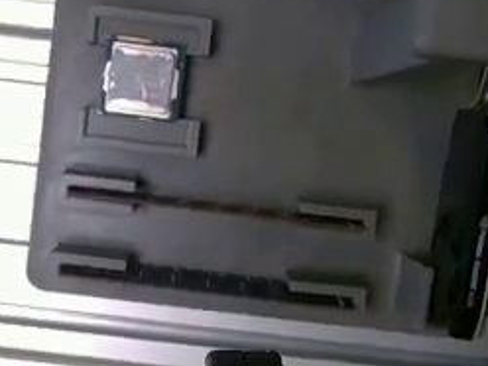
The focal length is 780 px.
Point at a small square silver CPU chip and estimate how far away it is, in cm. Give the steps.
Pixel: (140, 71)
Edge pixels: (138, 117), (145, 41)
Span in the image = √((145 - 138)² + (117 - 41)²) = 76 px
Physical span ≈ 3.5 cm
Depth = focal length · physical span / span in the image = 780 · 3.5 / 76 = 35.9 cm
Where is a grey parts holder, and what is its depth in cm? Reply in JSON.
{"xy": [280, 201], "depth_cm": 36.8}
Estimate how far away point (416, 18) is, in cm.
23.6
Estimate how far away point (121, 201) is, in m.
0.35
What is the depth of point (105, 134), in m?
0.36
